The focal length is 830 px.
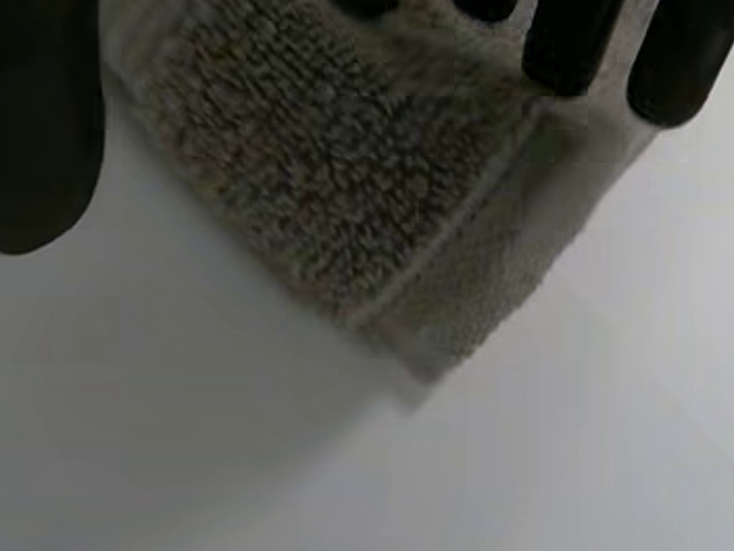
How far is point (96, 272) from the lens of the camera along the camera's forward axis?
134 millimetres

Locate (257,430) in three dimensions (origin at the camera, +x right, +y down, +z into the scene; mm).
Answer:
(-18, 25, 138)

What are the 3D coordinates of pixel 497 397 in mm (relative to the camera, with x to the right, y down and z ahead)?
(26, 24, 164)

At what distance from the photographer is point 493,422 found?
16.1 centimetres

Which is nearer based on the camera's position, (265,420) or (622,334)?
(265,420)

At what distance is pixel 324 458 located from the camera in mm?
142

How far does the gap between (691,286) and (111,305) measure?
147 mm

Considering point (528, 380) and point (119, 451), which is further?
point (528, 380)

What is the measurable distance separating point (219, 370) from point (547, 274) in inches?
3.11

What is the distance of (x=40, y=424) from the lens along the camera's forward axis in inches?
4.84

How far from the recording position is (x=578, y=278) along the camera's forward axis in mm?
190

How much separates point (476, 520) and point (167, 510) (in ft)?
0.183

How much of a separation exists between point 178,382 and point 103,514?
22 millimetres

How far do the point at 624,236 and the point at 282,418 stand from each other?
108 mm

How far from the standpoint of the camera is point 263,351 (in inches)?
5.65

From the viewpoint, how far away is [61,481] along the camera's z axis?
0.400ft

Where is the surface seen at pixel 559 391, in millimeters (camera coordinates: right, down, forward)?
(40, 24, 172)

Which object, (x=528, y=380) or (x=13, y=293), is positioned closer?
(x=13, y=293)

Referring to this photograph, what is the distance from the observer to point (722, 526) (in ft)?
0.593

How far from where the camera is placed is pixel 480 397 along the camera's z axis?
0.162 m
